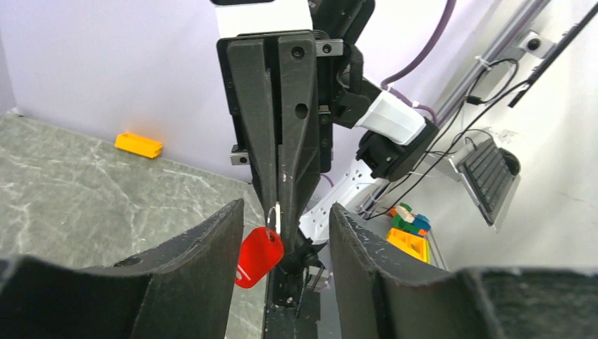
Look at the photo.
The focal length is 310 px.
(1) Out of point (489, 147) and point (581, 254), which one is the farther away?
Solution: point (581, 254)
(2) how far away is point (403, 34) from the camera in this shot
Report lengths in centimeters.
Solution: approximately 70.0 centimetres
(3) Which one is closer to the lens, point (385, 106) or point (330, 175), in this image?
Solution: point (385, 106)
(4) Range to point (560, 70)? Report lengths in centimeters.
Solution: approximately 88.8 centimetres
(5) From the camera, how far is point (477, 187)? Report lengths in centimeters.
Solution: approximately 66.1 centimetres
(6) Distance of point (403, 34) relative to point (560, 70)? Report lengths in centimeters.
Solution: approximately 56.3 centimetres
